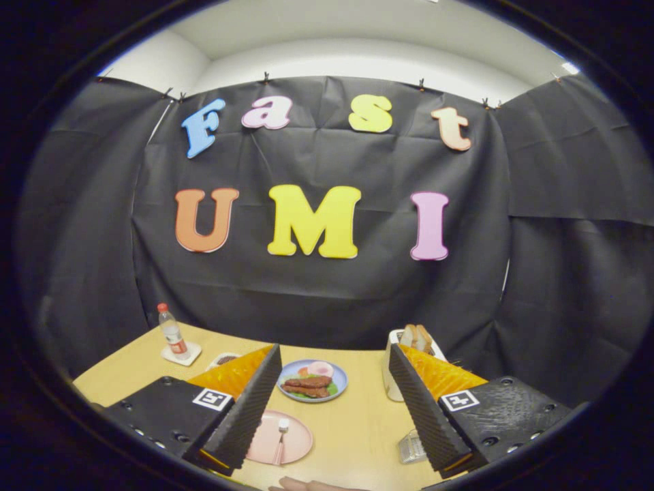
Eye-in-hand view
<question>If I drew a straight line from the small white square coaster @ x=182, y=354 to the spot at x=458, y=137, how long would it be, in centimetres?</question>
<answer>148.9</answer>
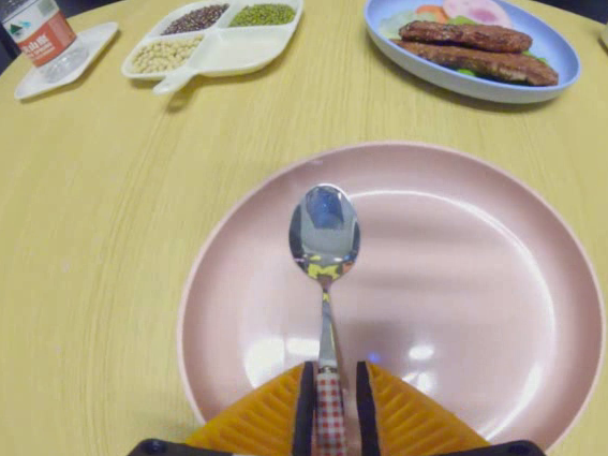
<question>If I drew a straight line from the round wooden table @ x=61, y=222 to the spot at x=275, y=89, how long would it be, in centimetres?</question>
<answer>19.5</answer>
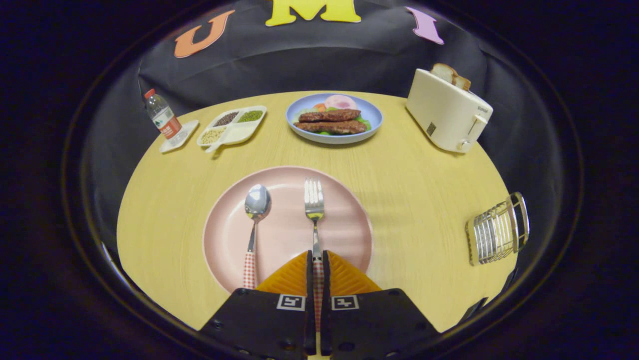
<question>If I drew a straight line from the fork @ x=313, y=210 to the spot at x=256, y=177, how long would it be, in centimetres?</question>
<answer>9.2</answer>
